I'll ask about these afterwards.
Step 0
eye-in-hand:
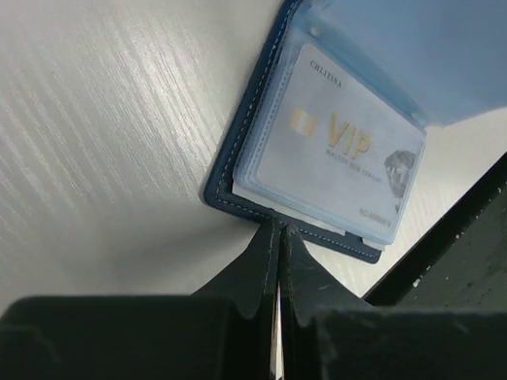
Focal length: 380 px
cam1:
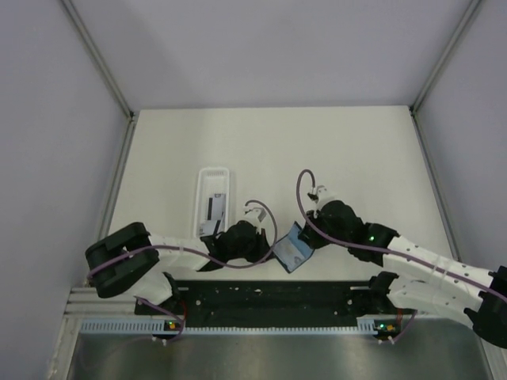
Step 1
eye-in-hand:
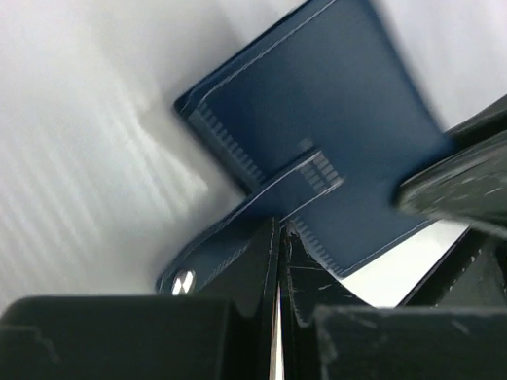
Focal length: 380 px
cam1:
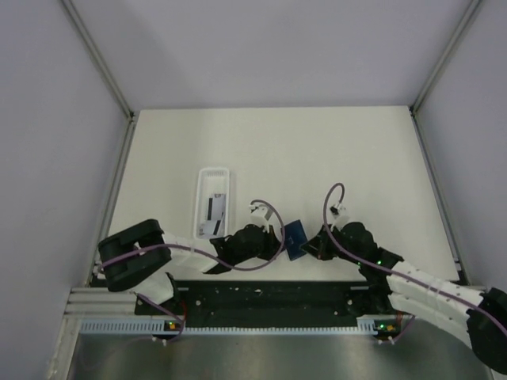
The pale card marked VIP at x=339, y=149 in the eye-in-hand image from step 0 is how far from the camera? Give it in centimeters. 15.2cm
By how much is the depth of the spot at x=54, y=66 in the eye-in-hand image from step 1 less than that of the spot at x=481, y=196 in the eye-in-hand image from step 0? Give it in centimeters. 12.1cm
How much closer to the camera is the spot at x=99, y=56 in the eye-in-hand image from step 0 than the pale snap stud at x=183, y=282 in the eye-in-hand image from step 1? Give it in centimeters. 3.8cm
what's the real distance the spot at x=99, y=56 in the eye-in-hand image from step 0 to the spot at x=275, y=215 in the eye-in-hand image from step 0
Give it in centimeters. 8.2cm
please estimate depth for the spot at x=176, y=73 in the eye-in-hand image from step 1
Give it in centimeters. 15.0cm
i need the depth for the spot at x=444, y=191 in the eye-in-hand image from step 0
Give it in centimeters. 22.3cm
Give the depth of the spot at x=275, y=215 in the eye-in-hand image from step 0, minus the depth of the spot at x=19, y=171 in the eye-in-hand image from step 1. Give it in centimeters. 2.5cm
